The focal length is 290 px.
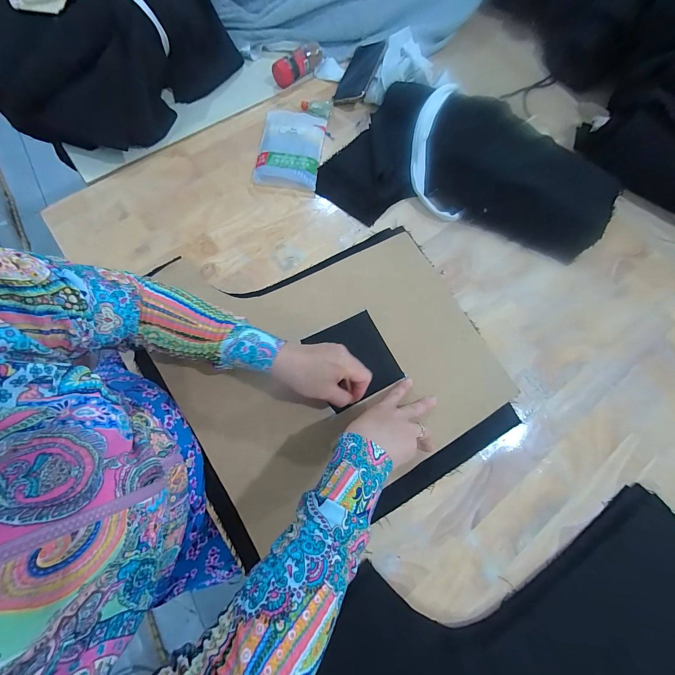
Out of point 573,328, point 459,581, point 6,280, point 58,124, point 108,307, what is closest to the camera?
point 6,280

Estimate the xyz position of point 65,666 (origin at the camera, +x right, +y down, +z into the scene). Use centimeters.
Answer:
(-15.1, 18.3, 16.2)

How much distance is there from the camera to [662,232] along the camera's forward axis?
0.511 meters

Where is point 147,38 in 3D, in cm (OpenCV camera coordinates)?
(-31.9, -50.3, 48.9)

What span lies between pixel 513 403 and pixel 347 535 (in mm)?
310

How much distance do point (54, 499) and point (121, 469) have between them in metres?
0.040

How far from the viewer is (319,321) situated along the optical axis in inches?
17.25

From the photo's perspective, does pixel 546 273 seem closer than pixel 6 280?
No

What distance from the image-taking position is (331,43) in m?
0.641

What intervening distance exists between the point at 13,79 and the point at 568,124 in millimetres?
1067

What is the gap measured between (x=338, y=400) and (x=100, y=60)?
0.666 m

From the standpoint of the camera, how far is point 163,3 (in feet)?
1.548

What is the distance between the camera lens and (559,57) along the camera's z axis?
2.049 ft

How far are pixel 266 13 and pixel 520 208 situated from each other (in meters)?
0.655

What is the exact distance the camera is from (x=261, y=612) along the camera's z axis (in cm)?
20.4

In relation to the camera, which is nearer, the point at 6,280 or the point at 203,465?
the point at 6,280

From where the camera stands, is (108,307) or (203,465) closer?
(108,307)

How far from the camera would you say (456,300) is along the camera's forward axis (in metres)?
0.460

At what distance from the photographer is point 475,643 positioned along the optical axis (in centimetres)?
32.0

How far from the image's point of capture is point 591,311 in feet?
1.519

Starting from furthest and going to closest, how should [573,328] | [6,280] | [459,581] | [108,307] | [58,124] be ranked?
1. [58,124]
2. [573,328]
3. [459,581]
4. [108,307]
5. [6,280]

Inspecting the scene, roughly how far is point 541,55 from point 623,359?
70.2 centimetres

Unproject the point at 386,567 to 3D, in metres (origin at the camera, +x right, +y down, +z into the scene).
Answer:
(0.059, 0.277, 0.350)
